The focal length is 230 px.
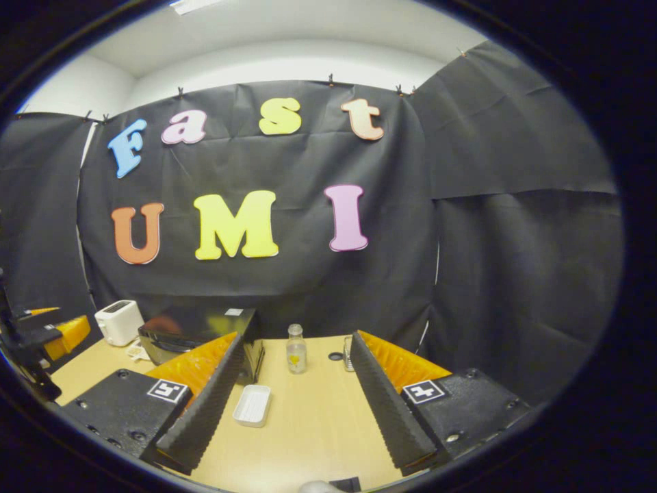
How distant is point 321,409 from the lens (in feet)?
1.33

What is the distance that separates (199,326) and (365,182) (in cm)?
87.6

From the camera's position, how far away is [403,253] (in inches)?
37.60

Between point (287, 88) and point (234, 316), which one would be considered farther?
point (287, 88)

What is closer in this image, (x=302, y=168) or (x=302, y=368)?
(x=302, y=368)

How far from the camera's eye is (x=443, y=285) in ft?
2.95

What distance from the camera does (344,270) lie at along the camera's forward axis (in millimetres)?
918

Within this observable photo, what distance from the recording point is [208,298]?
80.5 centimetres

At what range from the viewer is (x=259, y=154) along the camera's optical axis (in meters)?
0.86

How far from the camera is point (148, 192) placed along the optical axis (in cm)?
73.2

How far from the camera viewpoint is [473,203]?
2.301 feet

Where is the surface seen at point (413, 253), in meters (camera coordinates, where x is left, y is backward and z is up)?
(-0.392, -0.951, -0.035)

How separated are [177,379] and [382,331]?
1.02 metres

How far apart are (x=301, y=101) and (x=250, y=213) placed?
71.9 cm

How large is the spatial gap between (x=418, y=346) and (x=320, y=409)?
2.564 ft

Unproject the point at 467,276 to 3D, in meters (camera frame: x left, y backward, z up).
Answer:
(-0.568, -0.748, -0.128)

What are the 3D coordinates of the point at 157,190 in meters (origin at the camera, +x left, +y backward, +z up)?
(0.763, -0.742, 0.301)

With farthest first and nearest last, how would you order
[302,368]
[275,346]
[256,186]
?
[256,186] > [275,346] > [302,368]

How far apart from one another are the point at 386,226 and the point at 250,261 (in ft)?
1.99

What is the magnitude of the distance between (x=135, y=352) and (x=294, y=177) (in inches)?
42.08

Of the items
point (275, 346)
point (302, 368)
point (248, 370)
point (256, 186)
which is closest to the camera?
point (248, 370)

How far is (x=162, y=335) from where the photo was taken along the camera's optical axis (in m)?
0.43

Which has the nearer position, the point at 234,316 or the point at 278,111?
the point at 234,316
